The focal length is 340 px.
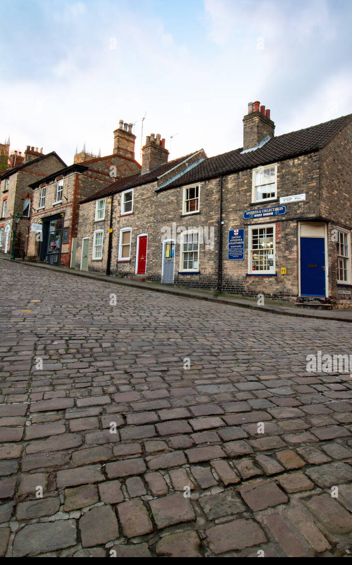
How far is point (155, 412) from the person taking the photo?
3050 mm

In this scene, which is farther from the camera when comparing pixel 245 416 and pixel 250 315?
pixel 250 315

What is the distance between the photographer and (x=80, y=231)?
25431 mm

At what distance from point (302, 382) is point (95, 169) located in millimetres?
25072

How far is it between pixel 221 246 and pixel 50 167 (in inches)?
986

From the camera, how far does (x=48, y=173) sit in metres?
33.4

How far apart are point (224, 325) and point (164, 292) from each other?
7.62m

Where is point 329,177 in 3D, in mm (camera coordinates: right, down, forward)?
(6211, -4267, 13073)

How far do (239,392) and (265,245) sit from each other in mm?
11315

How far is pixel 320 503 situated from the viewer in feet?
6.53

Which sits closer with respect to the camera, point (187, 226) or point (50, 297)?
point (50, 297)

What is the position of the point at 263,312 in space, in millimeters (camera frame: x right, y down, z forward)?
(2862, 959, 10925)

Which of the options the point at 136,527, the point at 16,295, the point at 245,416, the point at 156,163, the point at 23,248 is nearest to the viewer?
the point at 136,527

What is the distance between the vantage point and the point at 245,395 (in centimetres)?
348

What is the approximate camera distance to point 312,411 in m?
3.20

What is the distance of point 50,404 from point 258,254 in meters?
12.4

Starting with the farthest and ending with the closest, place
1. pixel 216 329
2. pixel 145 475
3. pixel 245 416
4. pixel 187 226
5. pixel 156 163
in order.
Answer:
pixel 156 163 > pixel 187 226 > pixel 216 329 > pixel 245 416 > pixel 145 475

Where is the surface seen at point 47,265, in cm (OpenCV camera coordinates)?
(-958, -134, 2527)

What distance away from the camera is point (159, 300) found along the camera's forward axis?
38.0ft

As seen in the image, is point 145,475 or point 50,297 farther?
point 50,297

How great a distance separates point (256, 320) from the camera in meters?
8.85

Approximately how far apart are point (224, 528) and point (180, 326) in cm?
530

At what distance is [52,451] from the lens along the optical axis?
243 cm
